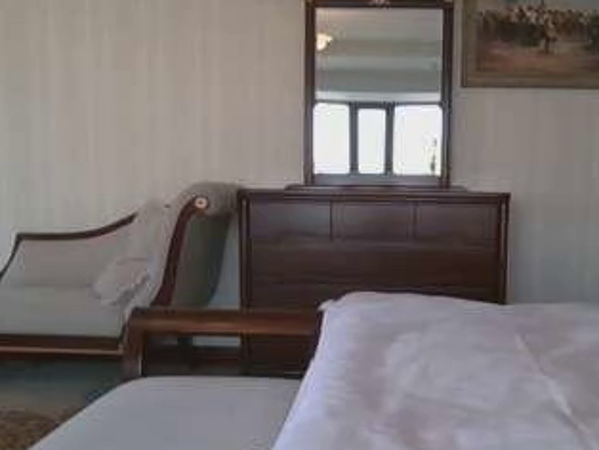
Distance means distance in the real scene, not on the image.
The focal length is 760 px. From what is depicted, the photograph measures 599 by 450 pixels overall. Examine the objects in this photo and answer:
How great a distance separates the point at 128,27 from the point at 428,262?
6.096 feet

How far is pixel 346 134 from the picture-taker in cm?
367.0

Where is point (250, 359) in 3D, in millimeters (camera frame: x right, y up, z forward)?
(-204, -585, 3276)

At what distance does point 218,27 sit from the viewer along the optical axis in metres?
3.773

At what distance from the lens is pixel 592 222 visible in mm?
3551

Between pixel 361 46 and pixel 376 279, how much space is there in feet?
3.779

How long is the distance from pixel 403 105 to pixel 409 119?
6.8 centimetres

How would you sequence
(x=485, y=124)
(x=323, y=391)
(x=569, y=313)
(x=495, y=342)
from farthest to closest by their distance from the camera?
(x=485, y=124) → (x=569, y=313) → (x=495, y=342) → (x=323, y=391)

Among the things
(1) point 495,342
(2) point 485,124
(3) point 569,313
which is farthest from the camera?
(2) point 485,124

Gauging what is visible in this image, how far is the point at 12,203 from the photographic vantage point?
155.23 inches

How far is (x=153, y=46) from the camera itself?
381.9 centimetres

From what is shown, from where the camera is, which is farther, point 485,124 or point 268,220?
point 485,124

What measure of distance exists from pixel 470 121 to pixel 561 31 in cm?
59.9

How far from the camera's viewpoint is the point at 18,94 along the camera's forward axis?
3.919 meters

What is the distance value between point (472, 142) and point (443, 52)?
0.441m

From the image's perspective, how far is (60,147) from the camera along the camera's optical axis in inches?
153.55

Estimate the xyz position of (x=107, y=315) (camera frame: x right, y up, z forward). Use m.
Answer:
(-0.761, -0.371, 3.124)

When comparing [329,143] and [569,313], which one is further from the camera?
[329,143]

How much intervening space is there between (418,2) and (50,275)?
7.123 ft

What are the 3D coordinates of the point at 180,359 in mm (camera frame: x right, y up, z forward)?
(-553, -638, 3600)

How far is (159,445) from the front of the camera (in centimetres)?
125.9

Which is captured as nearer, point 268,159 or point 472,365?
point 472,365

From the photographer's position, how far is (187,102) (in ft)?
12.489
